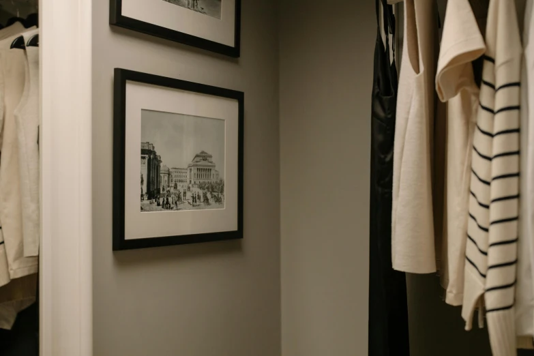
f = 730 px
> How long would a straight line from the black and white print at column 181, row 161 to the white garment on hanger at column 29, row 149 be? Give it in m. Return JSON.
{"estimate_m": 0.415}
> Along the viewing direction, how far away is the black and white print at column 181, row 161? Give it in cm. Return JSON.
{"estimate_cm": 190.2}
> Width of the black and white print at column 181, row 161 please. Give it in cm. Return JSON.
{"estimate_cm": 25.0}
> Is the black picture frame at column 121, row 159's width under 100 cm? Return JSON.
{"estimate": true}
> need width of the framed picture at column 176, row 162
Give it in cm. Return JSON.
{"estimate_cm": 42.6}
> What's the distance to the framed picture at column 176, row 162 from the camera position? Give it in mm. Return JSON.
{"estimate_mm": 1890}
